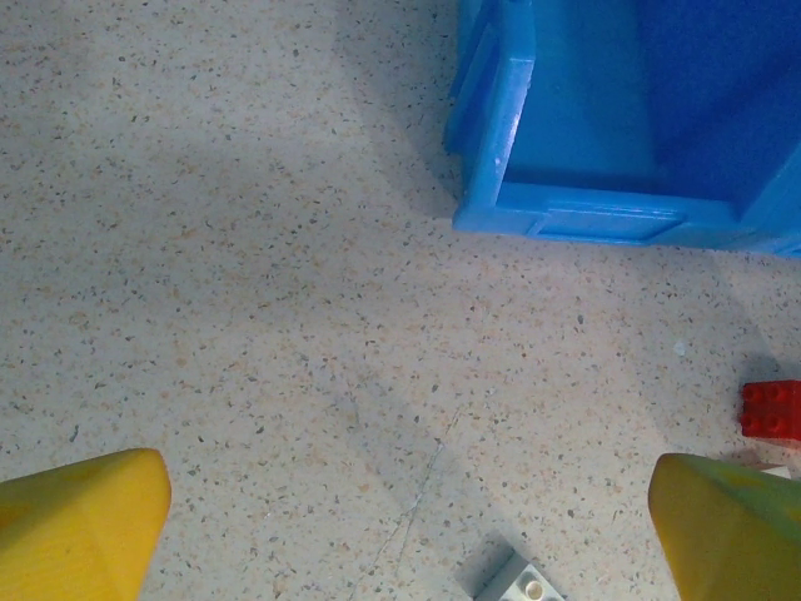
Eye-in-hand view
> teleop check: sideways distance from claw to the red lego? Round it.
20 centimeters to the right
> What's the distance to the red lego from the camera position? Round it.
26 centimeters
